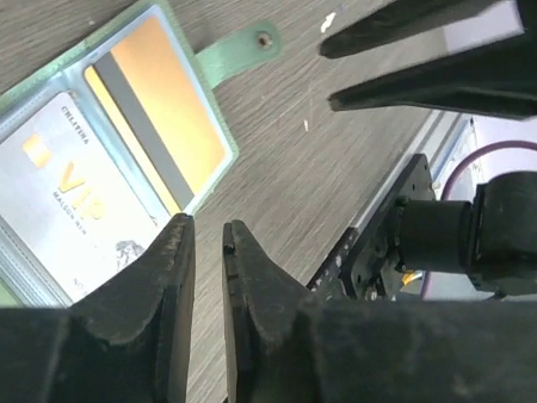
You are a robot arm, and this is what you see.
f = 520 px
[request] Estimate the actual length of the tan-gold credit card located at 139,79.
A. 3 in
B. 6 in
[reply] A
